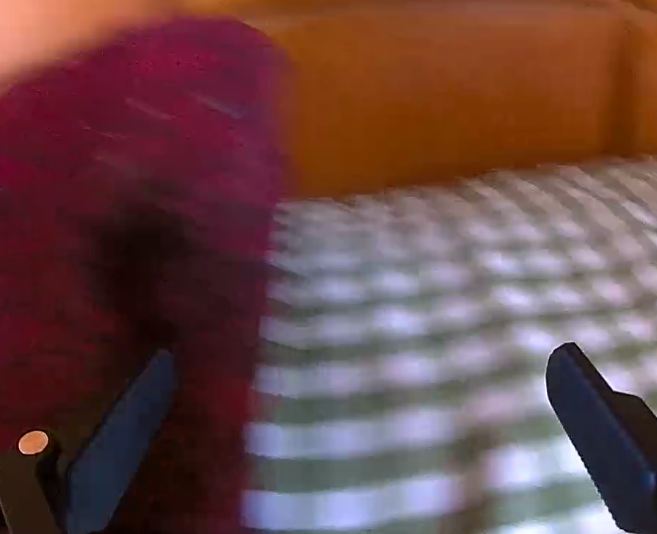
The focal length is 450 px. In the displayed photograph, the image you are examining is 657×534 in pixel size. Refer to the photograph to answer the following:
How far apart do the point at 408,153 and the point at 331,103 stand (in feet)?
0.281

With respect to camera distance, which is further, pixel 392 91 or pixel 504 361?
pixel 392 91

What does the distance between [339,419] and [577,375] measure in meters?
0.125

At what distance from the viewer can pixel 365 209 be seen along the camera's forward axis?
370 mm

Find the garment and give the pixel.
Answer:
(66, 282)

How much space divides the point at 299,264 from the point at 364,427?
0.485 ft

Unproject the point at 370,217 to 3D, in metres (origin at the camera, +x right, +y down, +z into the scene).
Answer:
(0.033, -0.039, 0.357)

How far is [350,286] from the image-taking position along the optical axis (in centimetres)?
28.9

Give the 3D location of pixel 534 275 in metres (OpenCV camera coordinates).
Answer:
(0.134, 0.007, 0.277)

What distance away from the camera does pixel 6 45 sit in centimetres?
29.9

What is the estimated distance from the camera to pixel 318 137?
38.5cm

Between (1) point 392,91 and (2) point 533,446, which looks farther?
(1) point 392,91

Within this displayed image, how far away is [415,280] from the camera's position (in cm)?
28.7

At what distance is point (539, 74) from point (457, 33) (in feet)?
0.305

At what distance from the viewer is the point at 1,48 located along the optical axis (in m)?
0.300

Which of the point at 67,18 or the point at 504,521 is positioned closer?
the point at 504,521

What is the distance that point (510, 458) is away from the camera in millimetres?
167

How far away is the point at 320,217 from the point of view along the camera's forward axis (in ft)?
1.209
